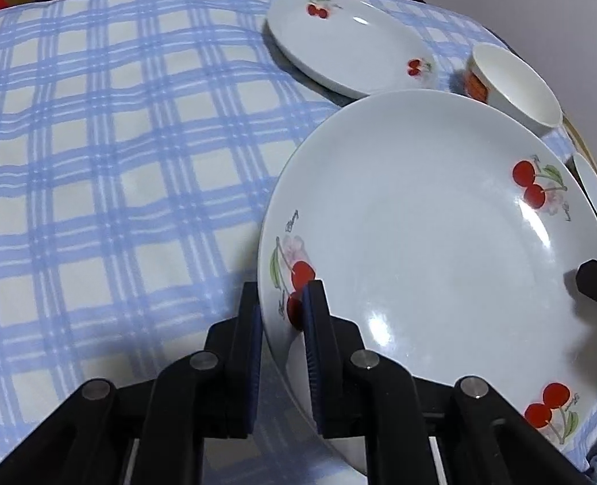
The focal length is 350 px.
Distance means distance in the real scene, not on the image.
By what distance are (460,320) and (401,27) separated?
35.1 centimetres

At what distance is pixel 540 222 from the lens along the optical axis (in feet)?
0.552

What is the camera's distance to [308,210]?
0.142 meters

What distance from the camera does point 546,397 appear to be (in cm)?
13.1

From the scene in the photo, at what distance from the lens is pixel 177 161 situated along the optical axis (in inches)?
8.87

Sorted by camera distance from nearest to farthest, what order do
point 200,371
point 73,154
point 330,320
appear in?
point 200,371, point 330,320, point 73,154

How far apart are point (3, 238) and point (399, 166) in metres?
0.236

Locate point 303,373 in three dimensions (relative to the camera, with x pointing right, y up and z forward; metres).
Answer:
(0.002, -0.044, 0.112)

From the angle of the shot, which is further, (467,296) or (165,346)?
(165,346)

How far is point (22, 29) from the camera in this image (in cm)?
21.6

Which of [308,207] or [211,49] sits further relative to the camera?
[211,49]

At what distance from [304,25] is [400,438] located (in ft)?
1.249

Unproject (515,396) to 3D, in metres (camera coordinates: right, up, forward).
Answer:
(0.103, -0.076, 0.134)

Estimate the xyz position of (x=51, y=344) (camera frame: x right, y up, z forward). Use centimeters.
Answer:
(-13.6, -6.2, 15.8)

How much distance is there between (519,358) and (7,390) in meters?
0.271

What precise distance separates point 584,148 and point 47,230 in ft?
2.525

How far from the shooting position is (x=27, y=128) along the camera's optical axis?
0.656ft

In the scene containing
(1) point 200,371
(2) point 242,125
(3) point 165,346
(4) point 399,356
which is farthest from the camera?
(2) point 242,125

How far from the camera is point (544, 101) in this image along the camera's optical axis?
0.340 m

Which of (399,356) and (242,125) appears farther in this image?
(242,125)

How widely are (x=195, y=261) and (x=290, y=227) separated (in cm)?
9.2

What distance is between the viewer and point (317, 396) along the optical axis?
0.252ft

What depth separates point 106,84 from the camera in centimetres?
23.5
